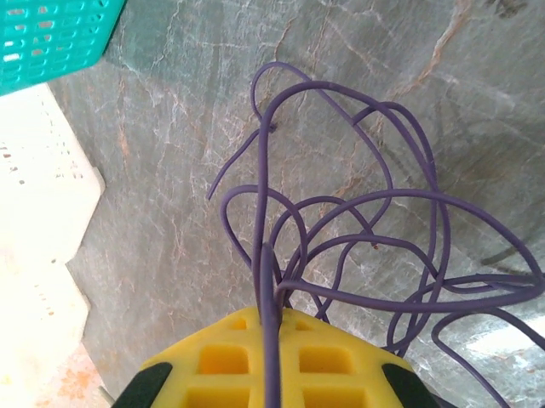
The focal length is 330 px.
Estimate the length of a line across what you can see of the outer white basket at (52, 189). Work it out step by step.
Physical size ≈ 16.5 cm
Edge pixels: (51, 94), (51, 262)
Size in the image = 262 − 94 = 168 px
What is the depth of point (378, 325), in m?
0.143
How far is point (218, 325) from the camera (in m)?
0.080
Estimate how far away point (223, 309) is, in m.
0.226
